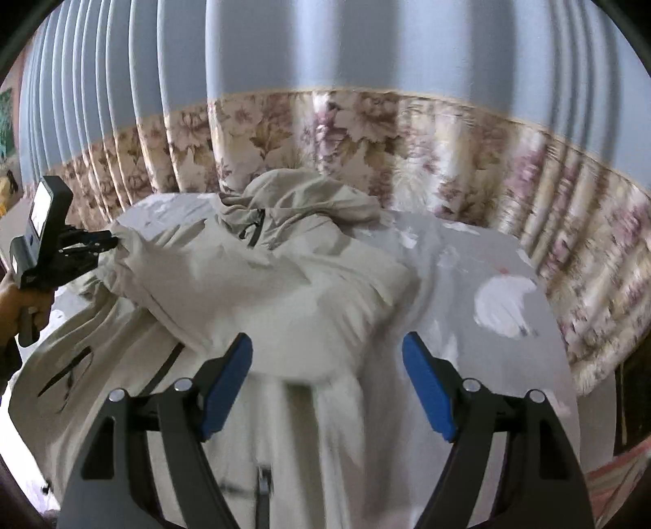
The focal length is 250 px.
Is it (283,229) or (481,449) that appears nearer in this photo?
(481,449)

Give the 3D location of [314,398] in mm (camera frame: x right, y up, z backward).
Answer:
(-11, -120, -209)

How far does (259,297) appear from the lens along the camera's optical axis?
0.916 feet

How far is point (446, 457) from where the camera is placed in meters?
0.15

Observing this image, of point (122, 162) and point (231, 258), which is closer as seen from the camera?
point (231, 258)

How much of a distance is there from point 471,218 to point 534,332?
0.41 m

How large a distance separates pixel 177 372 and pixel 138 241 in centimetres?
18.9

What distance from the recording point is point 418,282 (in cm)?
32.2

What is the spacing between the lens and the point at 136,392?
7.31 inches

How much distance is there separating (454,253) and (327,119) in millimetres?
360

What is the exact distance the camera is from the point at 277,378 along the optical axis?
22.0cm

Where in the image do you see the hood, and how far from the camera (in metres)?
(301, 195), 0.419 metres

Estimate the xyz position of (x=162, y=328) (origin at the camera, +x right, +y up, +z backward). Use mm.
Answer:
(-207, -76, -262)

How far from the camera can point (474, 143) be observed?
1.343 ft

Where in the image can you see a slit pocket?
(65, 379)

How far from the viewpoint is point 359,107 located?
0.45 m

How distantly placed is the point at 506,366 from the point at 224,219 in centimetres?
46.8

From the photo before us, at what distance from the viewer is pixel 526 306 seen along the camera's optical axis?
0.28 m

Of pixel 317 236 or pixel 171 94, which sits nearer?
pixel 317 236

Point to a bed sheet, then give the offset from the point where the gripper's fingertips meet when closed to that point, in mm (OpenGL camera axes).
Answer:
(468,261), offset (230, 48, -230)
